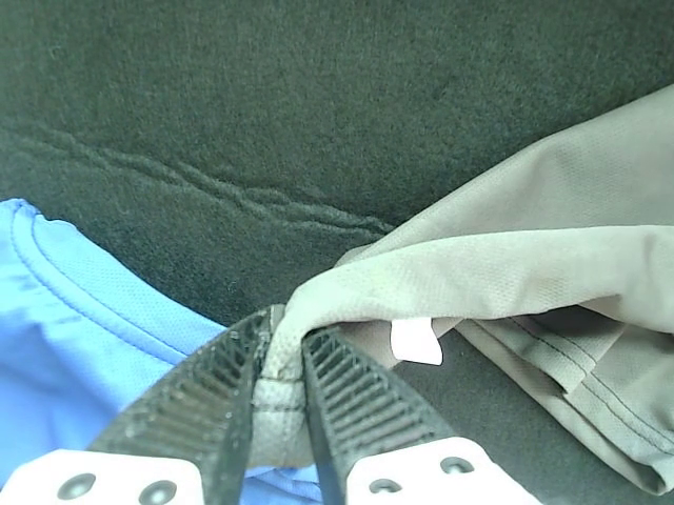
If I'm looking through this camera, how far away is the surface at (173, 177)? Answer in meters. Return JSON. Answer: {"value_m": 0.231}
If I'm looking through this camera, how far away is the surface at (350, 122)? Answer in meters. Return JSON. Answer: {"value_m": 0.220}
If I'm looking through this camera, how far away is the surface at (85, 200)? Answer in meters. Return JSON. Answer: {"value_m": 0.234}
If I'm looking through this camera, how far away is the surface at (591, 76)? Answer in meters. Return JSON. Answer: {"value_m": 0.207}
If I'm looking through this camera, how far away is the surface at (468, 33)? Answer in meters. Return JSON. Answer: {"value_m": 0.212}
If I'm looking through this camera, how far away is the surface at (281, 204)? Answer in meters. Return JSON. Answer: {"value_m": 0.226}
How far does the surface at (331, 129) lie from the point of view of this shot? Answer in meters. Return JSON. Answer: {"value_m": 0.222}
